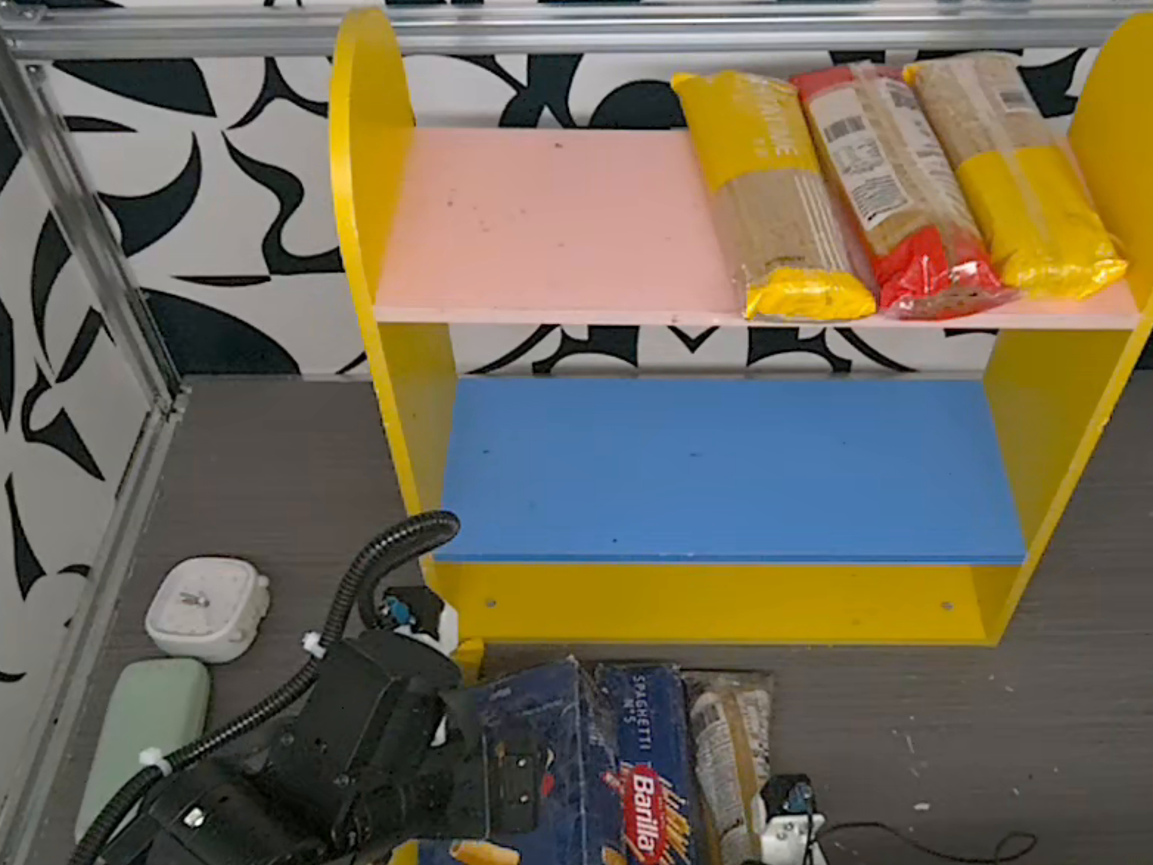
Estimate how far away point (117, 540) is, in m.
1.163
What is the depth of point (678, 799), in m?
0.868
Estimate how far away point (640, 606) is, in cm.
103.4
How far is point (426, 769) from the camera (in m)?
0.629
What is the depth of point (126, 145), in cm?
104.3
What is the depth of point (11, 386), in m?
1.010
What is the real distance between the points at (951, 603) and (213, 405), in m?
0.817
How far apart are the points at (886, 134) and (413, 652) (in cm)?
48.3
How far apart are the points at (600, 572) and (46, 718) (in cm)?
52.9
